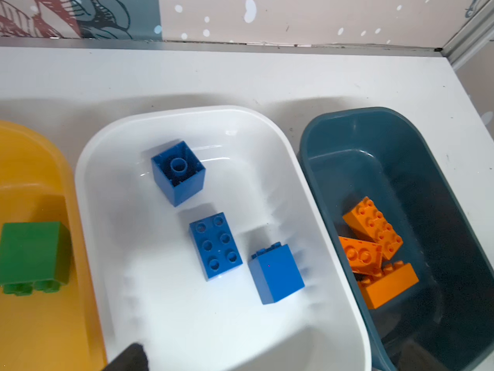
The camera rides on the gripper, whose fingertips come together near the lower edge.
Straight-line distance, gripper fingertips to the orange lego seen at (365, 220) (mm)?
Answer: 225 mm.
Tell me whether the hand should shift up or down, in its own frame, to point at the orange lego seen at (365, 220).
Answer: Down.
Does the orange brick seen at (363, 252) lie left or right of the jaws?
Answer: Right.
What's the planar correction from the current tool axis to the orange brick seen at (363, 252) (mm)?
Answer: 98 mm to the right; 78 mm down.
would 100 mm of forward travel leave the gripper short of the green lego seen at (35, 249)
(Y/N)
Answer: N.
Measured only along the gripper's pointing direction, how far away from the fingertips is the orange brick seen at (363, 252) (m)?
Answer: 0.162 m.
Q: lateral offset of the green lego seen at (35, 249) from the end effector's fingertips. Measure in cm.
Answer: 15.7 cm to the left.
